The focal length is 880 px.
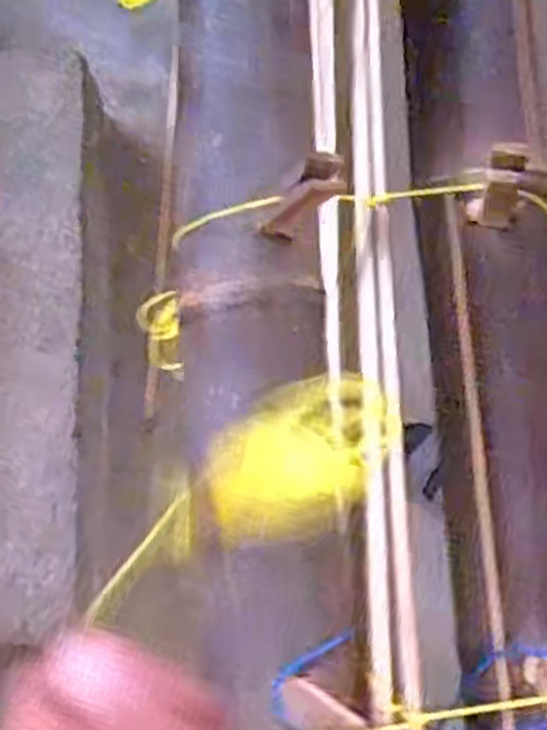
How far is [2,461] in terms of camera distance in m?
1.002

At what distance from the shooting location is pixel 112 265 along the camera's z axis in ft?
3.573

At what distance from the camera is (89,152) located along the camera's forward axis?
1.086 meters

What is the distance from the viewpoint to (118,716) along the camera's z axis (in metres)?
0.197

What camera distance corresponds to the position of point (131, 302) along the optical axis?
108.7cm

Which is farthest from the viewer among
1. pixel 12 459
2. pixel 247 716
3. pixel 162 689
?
pixel 12 459

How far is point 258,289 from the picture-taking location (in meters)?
0.349

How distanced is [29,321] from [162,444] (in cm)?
21.5

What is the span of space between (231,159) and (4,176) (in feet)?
2.459

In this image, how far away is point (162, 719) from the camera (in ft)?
0.657

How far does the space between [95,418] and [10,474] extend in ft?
0.370

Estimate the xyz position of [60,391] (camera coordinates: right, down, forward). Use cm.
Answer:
(-25.0, 3.1, 103.4)

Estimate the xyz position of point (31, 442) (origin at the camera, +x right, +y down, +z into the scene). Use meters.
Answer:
(-0.276, 0.088, 1.015)

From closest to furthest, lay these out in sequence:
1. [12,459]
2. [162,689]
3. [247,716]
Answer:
[162,689]
[247,716]
[12,459]

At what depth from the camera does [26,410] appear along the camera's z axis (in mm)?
1017

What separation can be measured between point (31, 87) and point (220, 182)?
2.579 ft

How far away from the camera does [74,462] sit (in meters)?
1.024

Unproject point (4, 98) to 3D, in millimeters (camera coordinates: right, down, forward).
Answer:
(-325, -322, 1040)

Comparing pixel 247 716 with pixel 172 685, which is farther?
pixel 247 716

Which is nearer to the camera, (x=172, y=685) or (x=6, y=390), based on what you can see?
(x=172, y=685)

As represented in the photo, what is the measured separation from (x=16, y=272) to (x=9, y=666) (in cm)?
44.7

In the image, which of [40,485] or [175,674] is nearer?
[175,674]

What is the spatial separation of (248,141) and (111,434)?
2.382ft
